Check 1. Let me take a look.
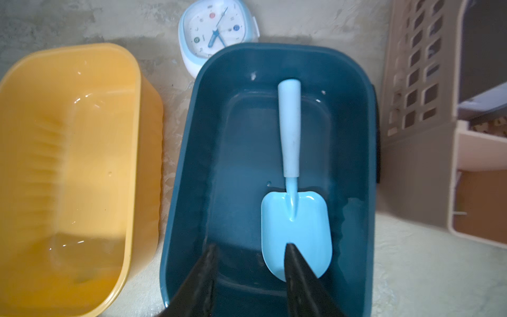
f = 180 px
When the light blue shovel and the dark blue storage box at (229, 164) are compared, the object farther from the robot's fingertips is the dark blue storage box.
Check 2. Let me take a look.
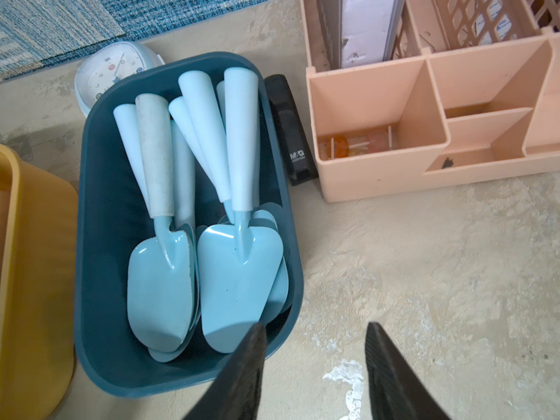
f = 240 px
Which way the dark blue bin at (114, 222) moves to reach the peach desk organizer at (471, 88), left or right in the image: right.
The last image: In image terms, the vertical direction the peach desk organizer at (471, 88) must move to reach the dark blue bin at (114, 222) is down.
